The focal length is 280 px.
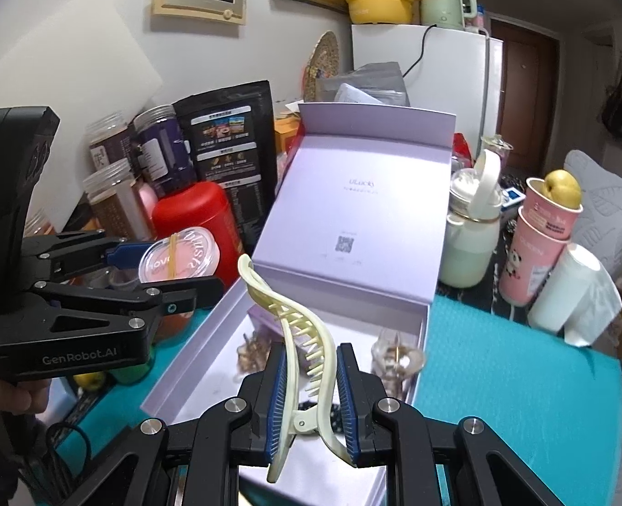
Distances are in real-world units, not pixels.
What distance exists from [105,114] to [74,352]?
0.38m

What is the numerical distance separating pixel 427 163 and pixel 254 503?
1.421 feet

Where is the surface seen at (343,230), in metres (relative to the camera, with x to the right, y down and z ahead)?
(0.039, -0.026, 0.333)

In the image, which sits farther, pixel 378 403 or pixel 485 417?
pixel 485 417

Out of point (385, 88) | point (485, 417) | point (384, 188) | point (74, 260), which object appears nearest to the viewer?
point (74, 260)

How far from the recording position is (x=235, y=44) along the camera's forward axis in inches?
19.56

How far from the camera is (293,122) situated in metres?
0.58

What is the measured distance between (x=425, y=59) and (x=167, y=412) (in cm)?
105.0

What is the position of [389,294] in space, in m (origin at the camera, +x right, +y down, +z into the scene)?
(0.084, 0.044, 0.291)

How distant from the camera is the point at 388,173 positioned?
13.71 inches

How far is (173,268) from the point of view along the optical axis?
15.6 cm

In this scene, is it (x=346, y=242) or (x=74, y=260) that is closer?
(x=74, y=260)

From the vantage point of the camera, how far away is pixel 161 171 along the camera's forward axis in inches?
12.34

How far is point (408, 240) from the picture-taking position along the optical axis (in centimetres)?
30.6

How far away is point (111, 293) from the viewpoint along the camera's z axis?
4.11 inches

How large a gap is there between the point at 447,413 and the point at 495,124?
894mm

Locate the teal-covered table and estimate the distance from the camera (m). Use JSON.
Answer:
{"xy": [523, 398], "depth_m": 0.217}

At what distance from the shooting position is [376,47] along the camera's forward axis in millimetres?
740
